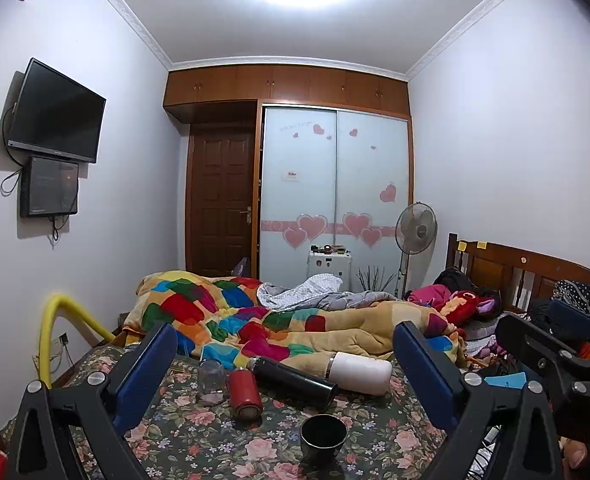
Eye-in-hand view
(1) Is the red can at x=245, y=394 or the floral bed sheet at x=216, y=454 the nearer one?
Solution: floral bed sheet
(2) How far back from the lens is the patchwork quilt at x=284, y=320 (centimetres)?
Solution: 98.8
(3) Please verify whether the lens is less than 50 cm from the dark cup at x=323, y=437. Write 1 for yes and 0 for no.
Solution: 1
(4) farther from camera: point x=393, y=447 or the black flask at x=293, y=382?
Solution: black flask at x=293, y=382
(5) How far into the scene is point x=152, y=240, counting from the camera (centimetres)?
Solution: 216.1
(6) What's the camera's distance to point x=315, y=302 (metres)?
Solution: 1.064
